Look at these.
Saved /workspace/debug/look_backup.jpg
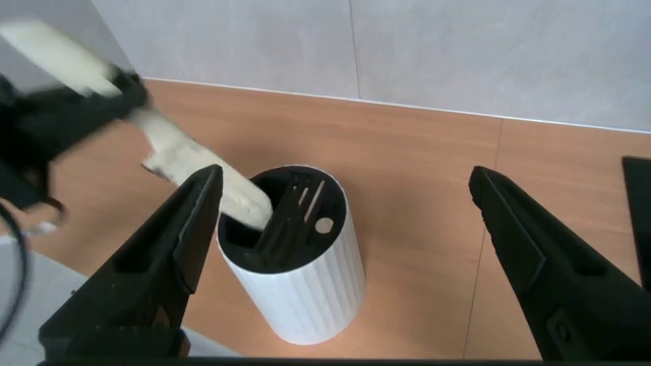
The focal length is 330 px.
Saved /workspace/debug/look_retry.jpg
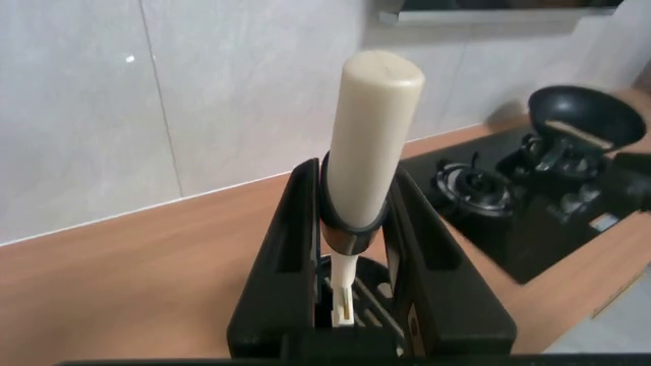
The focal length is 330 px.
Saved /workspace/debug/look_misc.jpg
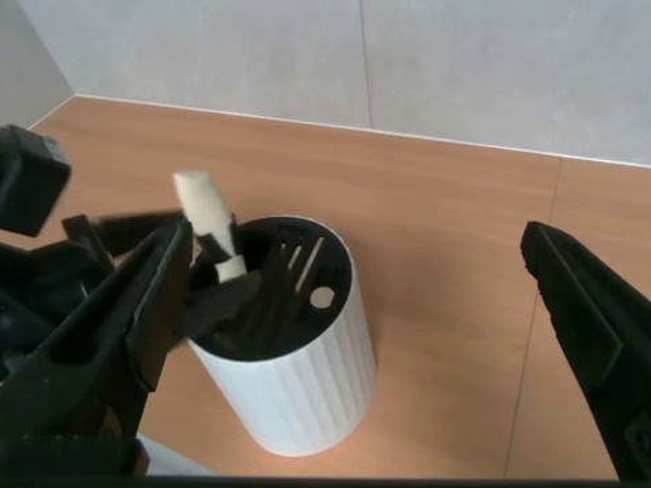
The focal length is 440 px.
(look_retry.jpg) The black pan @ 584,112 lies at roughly 101.5 centimetres from the camera.
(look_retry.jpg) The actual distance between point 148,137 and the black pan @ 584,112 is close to 121.7 centimetres.
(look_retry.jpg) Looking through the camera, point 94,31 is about 46.4 centimetres away.
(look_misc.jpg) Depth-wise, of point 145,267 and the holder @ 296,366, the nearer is point 145,267.
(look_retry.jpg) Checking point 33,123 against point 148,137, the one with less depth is point 33,123.
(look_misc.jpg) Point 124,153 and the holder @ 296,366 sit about 74.4 centimetres from each other.
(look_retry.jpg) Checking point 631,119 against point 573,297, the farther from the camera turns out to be point 631,119.
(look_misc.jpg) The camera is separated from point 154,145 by 88.8 centimetres.
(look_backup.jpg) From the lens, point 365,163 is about 65.2 centimetres away.
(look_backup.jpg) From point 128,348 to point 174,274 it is 2.5 centimetres.
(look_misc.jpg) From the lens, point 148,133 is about 92.2 centimetres away.
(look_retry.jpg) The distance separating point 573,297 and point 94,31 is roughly 90.8 centimetres.
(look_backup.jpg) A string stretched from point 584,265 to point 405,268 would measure 43.2 centimetres.
